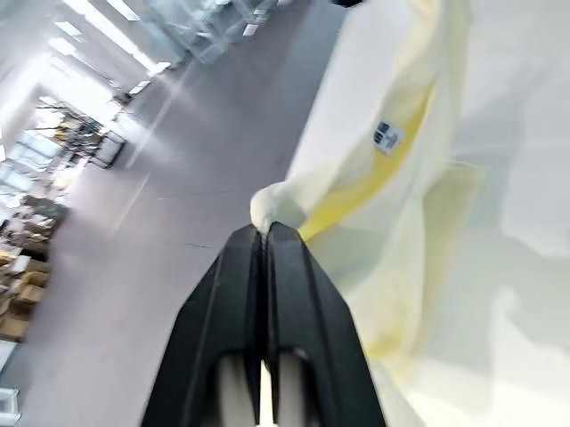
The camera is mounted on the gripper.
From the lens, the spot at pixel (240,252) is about 7.3 cm away.
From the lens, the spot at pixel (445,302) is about 29.3 cm away.
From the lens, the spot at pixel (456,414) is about 24.7 cm away.
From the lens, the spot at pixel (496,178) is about 31.6 cm away.
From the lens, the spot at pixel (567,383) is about 20.9 cm away.
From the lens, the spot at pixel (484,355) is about 25.3 cm away.
